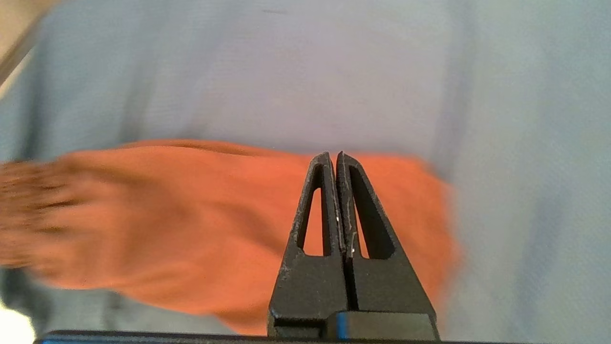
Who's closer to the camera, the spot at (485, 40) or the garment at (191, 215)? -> The garment at (191, 215), I think.
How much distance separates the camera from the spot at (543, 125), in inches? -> Roughly 15 inches.
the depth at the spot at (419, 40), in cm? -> Roughly 43 centimeters.
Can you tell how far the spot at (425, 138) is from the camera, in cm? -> Maybe 39 centimeters.
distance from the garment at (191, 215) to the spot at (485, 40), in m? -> They're about 0.46 meters apart.
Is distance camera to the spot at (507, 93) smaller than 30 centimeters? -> no
